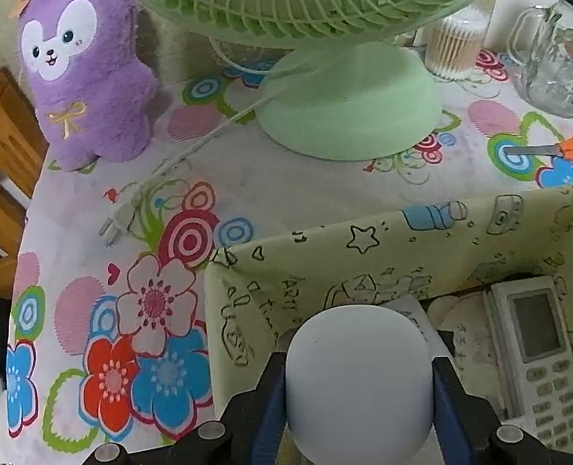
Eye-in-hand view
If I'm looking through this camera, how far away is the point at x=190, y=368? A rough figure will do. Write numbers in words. twenty-two centimetres
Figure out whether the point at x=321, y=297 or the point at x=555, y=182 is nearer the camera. the point at x=321, y=297
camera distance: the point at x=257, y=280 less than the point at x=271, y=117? yes
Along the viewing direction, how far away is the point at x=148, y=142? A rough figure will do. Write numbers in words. thirty-three centimetres
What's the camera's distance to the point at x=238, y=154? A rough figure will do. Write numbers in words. thirty centimetres
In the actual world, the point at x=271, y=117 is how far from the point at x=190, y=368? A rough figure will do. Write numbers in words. twenty-one centimetres
